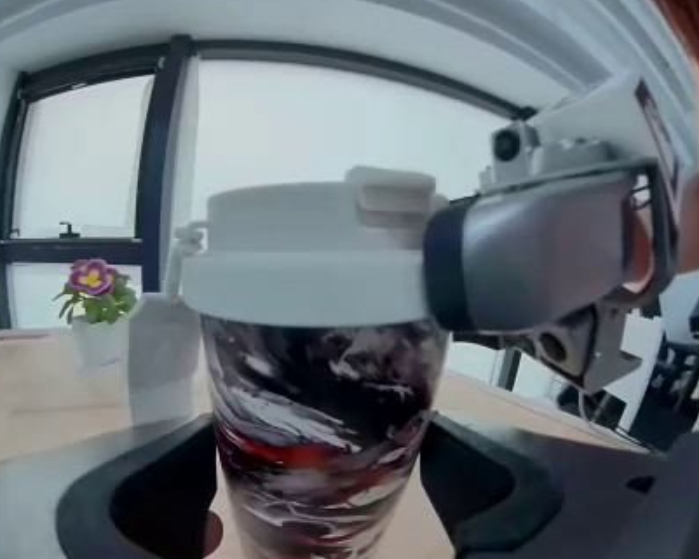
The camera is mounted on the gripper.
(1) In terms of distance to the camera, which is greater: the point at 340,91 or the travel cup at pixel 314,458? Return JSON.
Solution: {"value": "point at 340,91"}
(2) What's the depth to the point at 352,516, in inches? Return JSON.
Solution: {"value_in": 3.1}
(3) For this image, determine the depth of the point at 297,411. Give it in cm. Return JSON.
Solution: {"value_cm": 6.3}
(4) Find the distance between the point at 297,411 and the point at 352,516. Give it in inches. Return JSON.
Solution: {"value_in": 2.3}
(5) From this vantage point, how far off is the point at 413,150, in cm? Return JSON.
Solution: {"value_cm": 108.6}
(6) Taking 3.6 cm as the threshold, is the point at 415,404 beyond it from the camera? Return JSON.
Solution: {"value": true}
